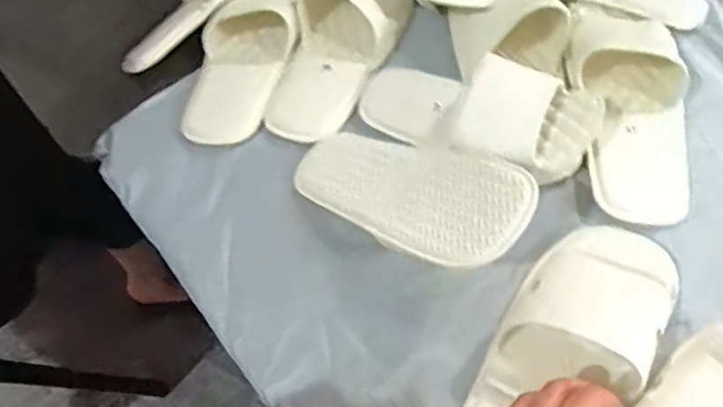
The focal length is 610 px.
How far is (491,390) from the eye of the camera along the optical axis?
444 mm

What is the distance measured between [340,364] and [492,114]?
246mm

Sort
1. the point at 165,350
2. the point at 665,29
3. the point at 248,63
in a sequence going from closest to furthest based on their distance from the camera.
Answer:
the point at 665,29
the point at 248,63
the point at 165,350

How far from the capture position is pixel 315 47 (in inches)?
26.19

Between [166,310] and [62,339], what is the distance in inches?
8.21

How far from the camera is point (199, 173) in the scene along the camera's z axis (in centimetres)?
61.4

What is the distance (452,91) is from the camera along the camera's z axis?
600 millimetres

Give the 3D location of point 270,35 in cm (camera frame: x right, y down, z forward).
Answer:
(-9.6, -18.0, 68.5)

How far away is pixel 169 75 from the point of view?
0.679m

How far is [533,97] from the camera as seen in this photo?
0.517 m

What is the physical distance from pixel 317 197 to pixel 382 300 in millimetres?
111

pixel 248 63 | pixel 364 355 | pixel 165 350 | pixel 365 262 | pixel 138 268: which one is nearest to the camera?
pixel 364 355

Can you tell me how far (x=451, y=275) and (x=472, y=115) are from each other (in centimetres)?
13.9

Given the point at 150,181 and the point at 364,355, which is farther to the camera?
the point at 150,181

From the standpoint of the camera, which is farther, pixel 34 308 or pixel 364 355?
pixel 34 308

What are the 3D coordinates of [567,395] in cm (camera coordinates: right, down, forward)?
(13.4, 12.5, 37.5)

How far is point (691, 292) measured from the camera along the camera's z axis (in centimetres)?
47.9

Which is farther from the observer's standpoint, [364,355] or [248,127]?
[248,127]

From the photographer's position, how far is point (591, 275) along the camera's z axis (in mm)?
471

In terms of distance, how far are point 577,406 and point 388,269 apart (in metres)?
0.210

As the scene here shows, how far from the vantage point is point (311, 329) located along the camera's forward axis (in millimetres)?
512

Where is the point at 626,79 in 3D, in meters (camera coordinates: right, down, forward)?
(0.256, -0.119, 0.575)

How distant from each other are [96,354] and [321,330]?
3.056ft
